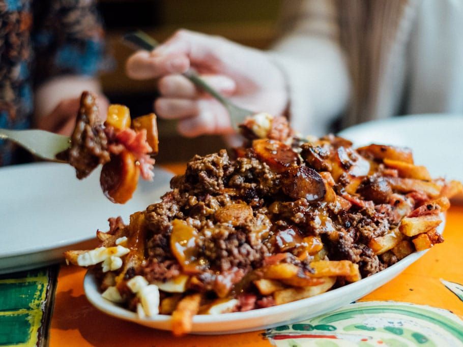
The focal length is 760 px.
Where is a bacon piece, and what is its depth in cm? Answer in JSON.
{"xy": [134, 148], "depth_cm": 58.3}
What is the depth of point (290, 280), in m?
0.536
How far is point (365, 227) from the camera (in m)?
0.594
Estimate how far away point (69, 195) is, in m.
0.771
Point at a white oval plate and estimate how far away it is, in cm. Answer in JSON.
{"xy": [260, 313], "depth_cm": 51.2}
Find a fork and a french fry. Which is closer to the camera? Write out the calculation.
Fork: pixel (190, 74), depth ≈ 84.4 cm
French fry: pixel (134, 246), depth ≈ 56.2 cm
Compare the depths: 56.2 < 84.4
Closer: french fry
